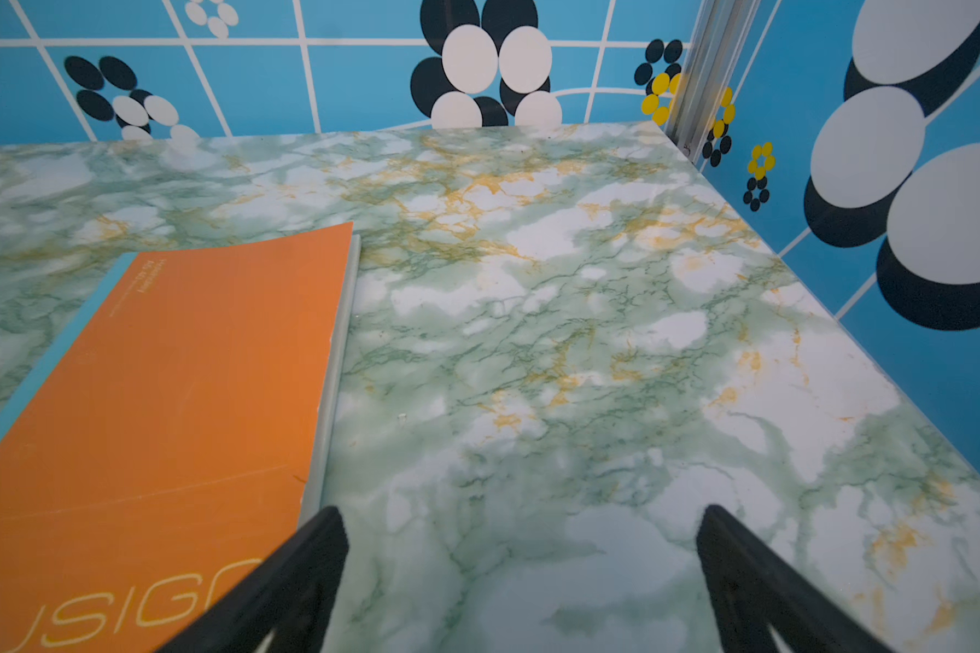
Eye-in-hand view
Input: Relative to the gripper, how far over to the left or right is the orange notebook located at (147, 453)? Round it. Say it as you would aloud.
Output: Sixteen centimetres left.
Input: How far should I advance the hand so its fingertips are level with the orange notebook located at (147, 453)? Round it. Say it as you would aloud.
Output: Five centimetres.
